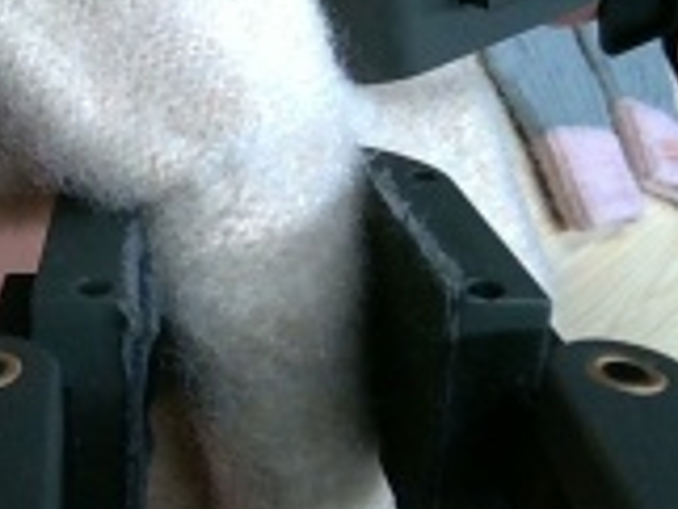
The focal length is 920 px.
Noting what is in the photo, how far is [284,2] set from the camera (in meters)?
0.10

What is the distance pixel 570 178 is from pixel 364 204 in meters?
0.39

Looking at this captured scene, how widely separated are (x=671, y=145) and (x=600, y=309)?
5.64 inches

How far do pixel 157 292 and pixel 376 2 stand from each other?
51 mm

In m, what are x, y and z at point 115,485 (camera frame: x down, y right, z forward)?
(0.019, -0.019, 0.075)

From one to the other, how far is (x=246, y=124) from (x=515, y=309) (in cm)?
3.8

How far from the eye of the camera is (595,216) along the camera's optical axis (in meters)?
0.47

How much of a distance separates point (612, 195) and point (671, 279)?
0.295 ft

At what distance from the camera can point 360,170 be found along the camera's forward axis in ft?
0.32

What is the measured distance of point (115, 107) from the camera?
0.266 ft

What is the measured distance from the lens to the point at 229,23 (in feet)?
0.30

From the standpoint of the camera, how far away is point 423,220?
0.08m

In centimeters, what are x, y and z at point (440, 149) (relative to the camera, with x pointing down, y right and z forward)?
(-1.5, 1.4, 13.2)

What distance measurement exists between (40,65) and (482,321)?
4.2 cm

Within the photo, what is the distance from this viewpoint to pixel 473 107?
0.14 m

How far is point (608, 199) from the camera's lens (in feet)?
1.60

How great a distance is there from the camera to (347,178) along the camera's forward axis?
3.70 inches

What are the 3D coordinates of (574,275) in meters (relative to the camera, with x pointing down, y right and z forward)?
(0.009, 0.111, 0.477)

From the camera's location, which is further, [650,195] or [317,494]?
[650,195]
